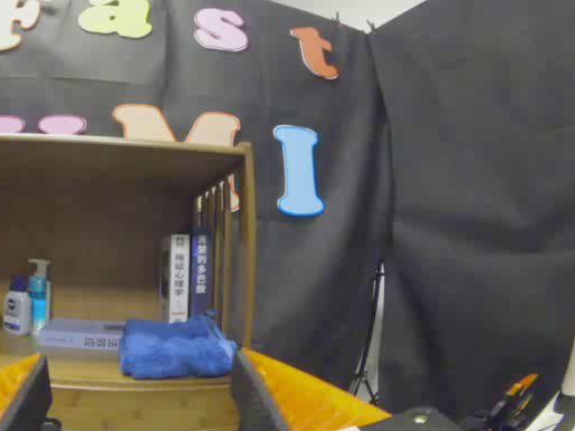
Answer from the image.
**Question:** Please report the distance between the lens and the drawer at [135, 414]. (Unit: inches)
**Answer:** about 15.7 in

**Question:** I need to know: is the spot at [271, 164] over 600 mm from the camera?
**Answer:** yes

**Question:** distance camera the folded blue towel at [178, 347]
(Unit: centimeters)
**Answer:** about 46.1 cm

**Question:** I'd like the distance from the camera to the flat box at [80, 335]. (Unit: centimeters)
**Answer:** about 54.5 cm

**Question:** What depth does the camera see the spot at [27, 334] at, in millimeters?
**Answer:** about 554 mm

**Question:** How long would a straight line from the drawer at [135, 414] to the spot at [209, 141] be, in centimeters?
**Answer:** about 82.5 cm

